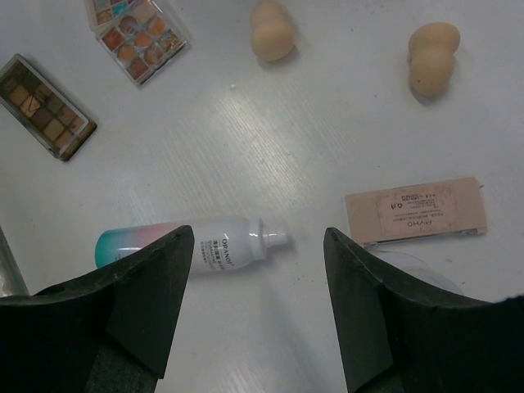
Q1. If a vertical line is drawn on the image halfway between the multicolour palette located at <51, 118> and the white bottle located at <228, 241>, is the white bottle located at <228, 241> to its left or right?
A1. Right.

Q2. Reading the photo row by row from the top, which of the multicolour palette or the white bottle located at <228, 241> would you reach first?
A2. The multicolour palette.

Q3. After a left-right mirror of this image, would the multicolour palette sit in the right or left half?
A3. Right.

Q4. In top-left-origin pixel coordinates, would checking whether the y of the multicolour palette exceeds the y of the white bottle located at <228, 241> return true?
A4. No.

